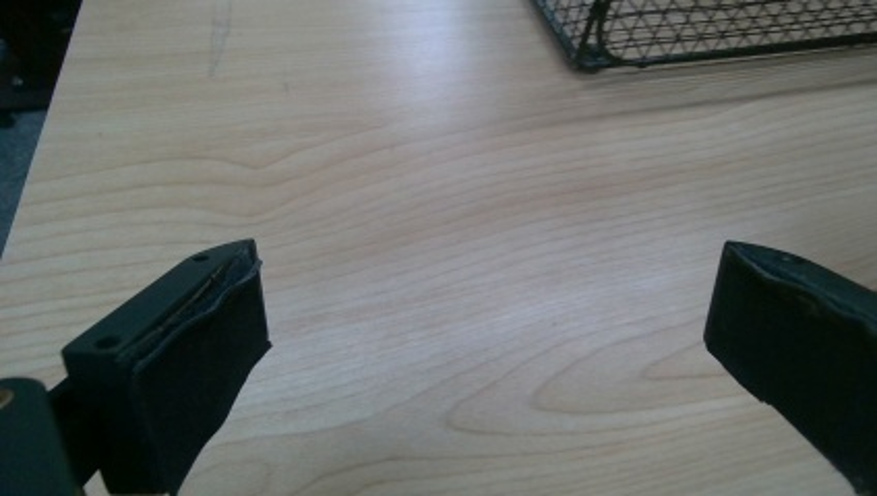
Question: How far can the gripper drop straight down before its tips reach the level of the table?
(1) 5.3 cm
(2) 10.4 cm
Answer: (1) 5.3 cm

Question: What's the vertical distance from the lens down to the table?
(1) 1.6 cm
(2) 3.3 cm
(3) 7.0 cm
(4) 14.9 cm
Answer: (4) 14.9 cm

